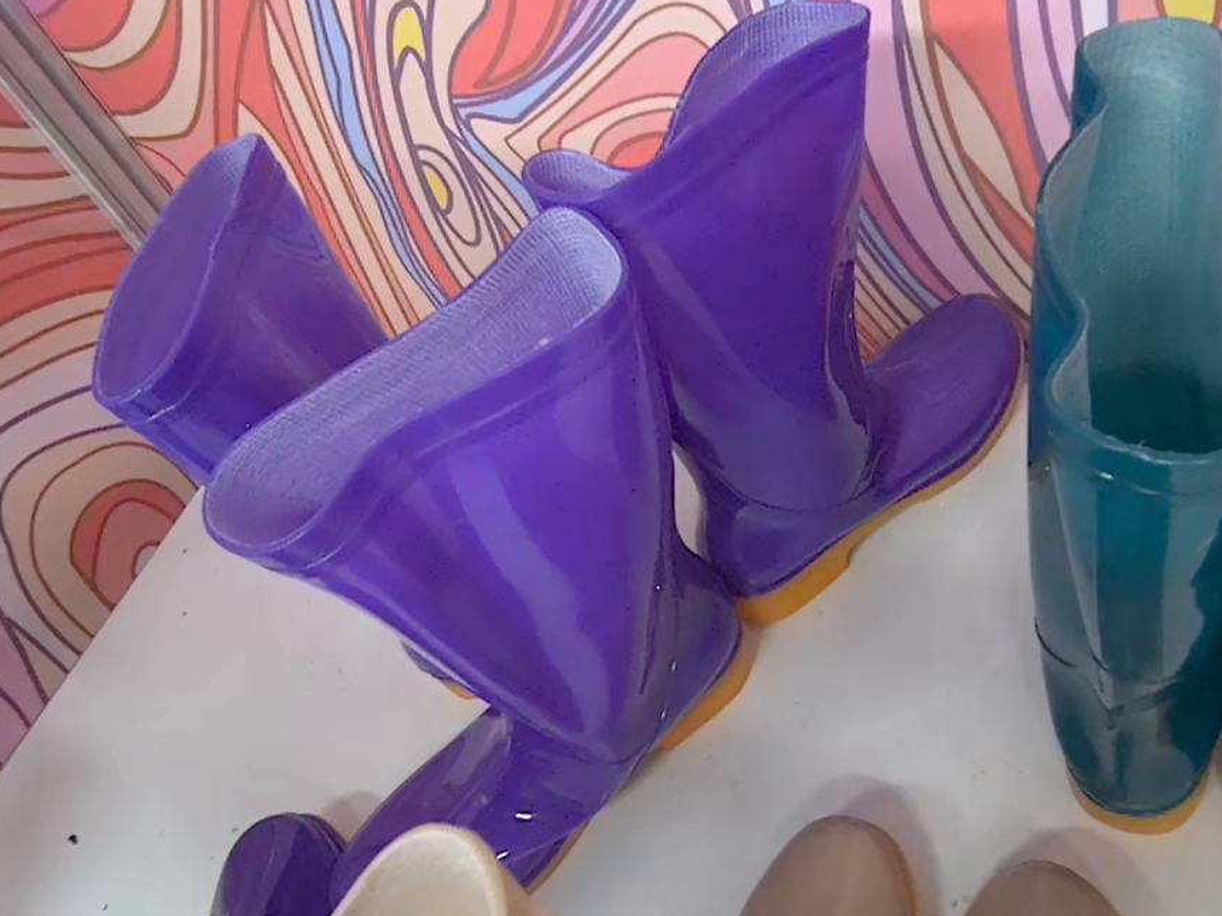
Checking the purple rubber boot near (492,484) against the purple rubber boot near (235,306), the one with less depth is the purple rubber boot near (492,484).
